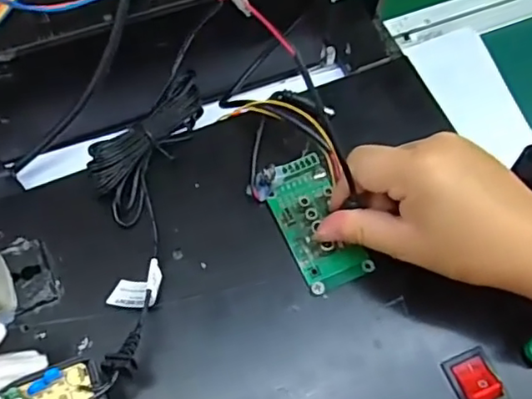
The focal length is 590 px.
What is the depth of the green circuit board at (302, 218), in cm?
34.5
